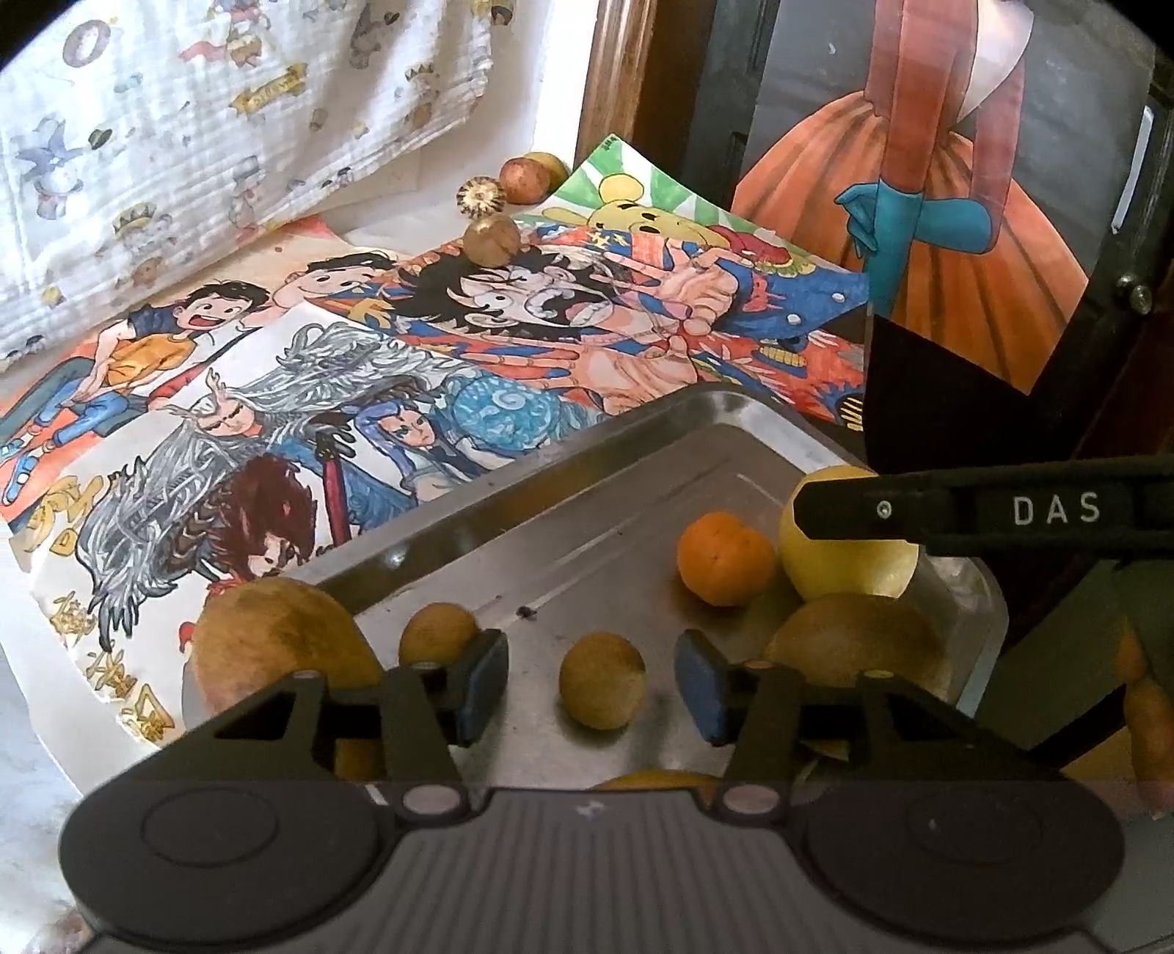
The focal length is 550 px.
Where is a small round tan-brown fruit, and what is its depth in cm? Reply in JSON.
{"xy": [602, 679], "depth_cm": 14.6}
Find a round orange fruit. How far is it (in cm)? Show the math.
Pixel: (723, 558)
Endpoints: (682, 532), (764, 590)
Size in pixels = sqrt((764 - 682)^2 + (590 - 532)^2) = 100 px
Real size: about 3.7 cm
Depth = focal length * real size / size in pixels = 550 * 3.7 / 100 = 20.4 cm
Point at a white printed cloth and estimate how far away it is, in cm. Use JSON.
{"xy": [221, 147], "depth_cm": 26.1}
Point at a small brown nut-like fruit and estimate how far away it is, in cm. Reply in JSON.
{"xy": [490, 239], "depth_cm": 38.7}
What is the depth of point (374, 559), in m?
0.179
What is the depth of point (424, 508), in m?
0.197
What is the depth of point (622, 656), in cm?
14.9
